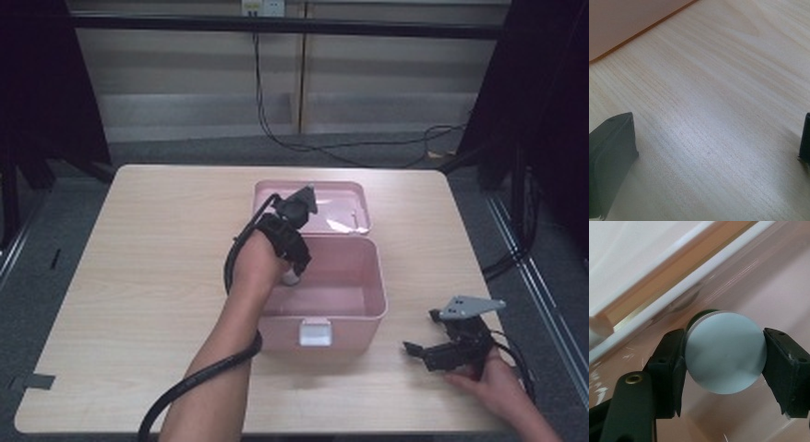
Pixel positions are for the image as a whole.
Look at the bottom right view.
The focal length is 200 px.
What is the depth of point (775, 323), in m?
0.19
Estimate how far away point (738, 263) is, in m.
0.18
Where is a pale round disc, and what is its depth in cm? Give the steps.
Pixel: (726, 353)
Endpoints: (725, 311), (725, 393)
Size in the image = 393 - 311 = 82 px
Physical size ≈ 3.9 cm
Depth = focal length · physical size / size in the image = 200 · 3.9 / 82 = 9.5 cm
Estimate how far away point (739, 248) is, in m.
0.06
